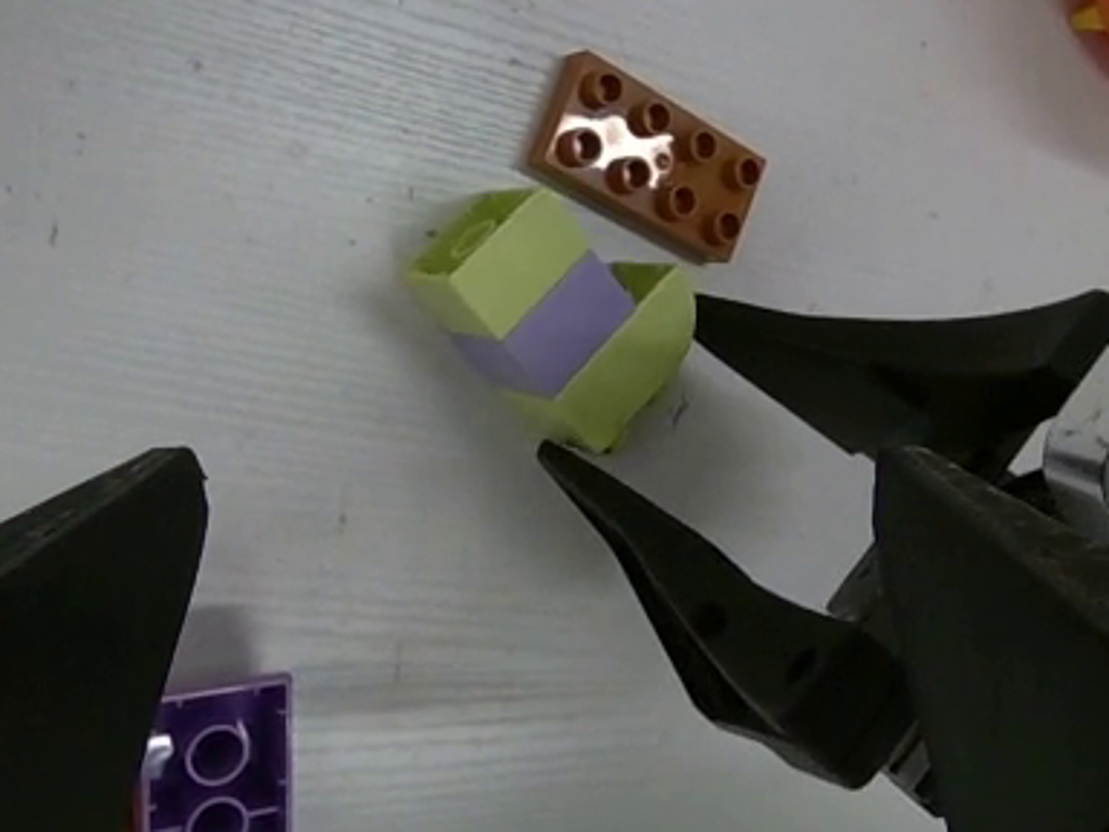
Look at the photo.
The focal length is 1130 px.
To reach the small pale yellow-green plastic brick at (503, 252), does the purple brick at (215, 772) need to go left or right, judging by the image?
right
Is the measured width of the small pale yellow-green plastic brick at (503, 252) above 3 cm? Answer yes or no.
yes
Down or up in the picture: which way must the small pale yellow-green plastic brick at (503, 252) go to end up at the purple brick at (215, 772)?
down
